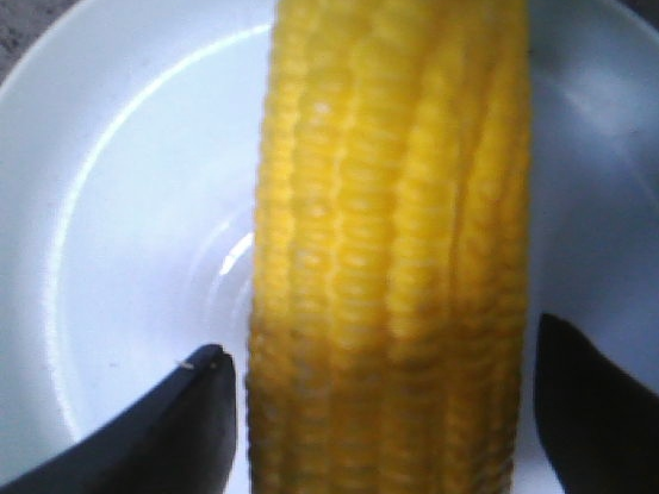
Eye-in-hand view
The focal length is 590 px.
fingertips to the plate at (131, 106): 8.3 cm.
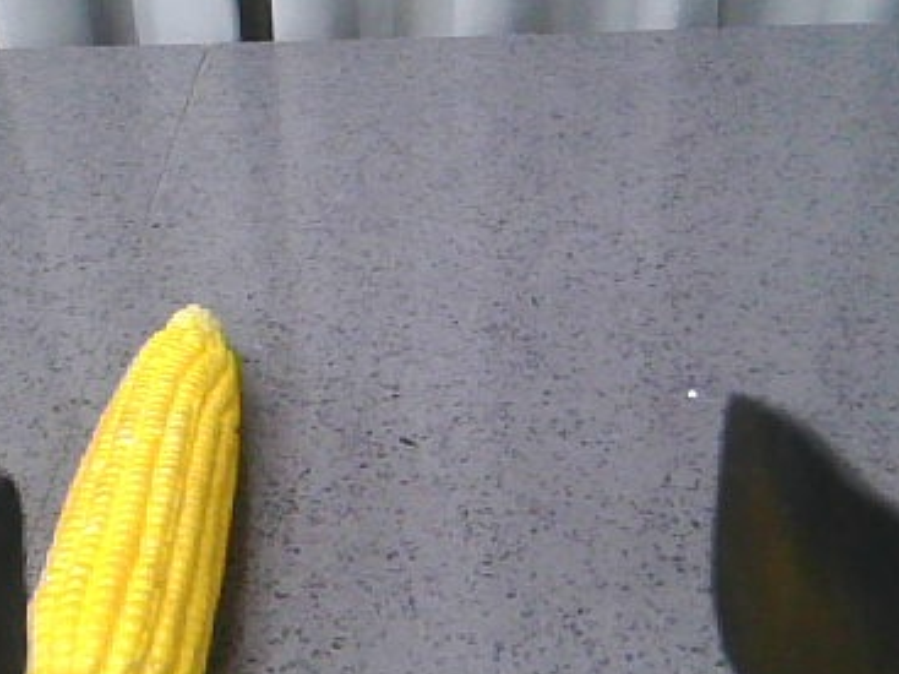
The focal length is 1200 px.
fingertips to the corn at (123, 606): 21.9 cm.
